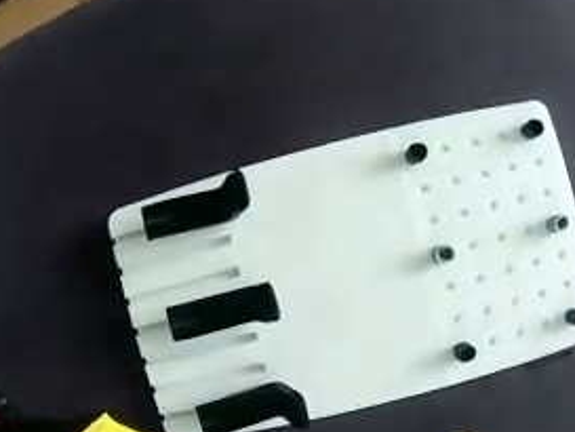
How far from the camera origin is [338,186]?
265mm

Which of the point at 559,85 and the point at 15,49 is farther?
the point at 15,49

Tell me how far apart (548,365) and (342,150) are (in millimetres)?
194

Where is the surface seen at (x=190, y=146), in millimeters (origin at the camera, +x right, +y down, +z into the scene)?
(-63, -47, 285)

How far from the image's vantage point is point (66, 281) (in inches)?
11.38

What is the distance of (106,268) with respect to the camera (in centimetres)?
28.6

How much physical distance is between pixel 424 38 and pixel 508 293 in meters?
0.174

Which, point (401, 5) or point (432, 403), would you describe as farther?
point (401, 5)

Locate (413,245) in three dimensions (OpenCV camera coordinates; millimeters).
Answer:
(74, 16, 256)

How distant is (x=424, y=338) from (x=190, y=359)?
0.478 ft

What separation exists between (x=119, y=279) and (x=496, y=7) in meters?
0.324

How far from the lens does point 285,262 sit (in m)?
0.264

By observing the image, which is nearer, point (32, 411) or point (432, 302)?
point (432, 302)

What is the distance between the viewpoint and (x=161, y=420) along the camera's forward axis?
272 millimetres

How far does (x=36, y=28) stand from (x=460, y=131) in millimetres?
341

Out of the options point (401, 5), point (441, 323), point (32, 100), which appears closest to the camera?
point (441, 323)

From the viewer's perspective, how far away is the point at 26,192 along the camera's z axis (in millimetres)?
300

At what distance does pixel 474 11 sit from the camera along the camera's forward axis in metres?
0.272

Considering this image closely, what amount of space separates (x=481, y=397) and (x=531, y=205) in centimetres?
12.7

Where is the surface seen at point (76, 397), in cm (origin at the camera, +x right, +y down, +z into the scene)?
(-15.6, 12.7, 28.1)

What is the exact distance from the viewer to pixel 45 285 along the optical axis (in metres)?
0.291

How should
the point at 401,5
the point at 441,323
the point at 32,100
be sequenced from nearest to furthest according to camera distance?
1. the point at 441,323
2. the point at 401,5
3. the point at 32,100

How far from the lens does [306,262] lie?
0.263 m
